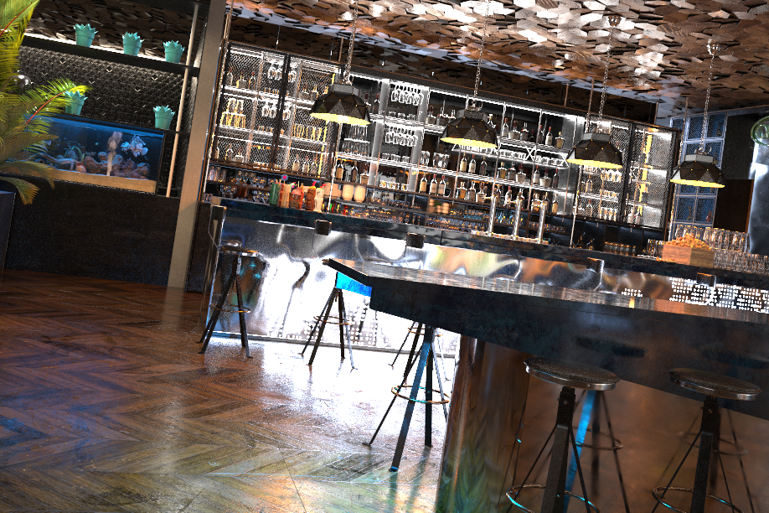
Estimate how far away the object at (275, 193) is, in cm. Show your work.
Edge pixels: (275, 181), (273, 206)
Actual span: about 22.0 cm
Span in the image = sqrt((275 - 273)^2 + (206 - 181)^2) = 25 px
Focal length: about 740 px
Depth = focal length * actual span / span in the image = 740 * 22.0 / 25 = 651.2 cm
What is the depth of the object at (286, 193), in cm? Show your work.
Edge pixels: (288, 182), (282, 207)
Actual span: about 23.5 cm
Span in the image = sqrt((288 - 282)^2 + (207 - 182)^2) = 26 px
Depth = focal length * actual span / span in the image = 740 * 23.5 / 26 = 668.8 cm
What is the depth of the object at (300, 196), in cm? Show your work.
Edge pixels: (301, 182), (299, 210)
Actual span: about 26.0 cm
Span in the image = sqrt((301 - 299)^2 + (210 - 182)^2) = 28 px
Depth = focal length * actual span / span in the image = 740 * 26.0 / 28 = 687.1 cm
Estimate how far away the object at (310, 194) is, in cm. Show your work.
Edge pixels: (313, 181), (310, 210)
Actual span: about 26.7 cm
Span in the image = sqrt((313 - 310)^2 + (210 - 181)^2) = 29 px
Depth = focal length * actual span / span in the image = 740 * 26.7 / 29 = 681.3 cm
